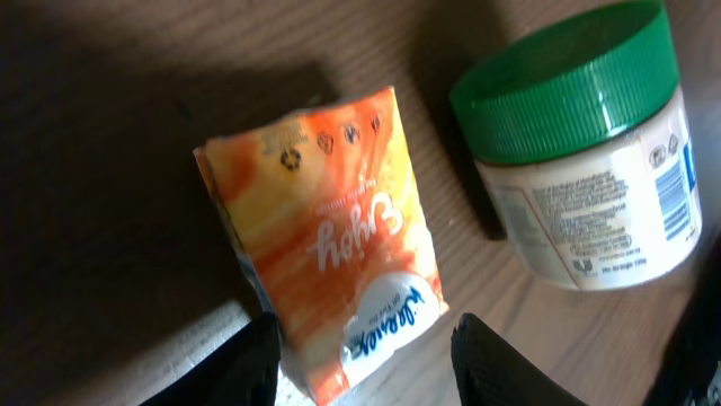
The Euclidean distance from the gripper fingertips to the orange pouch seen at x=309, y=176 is 4.3 cm.
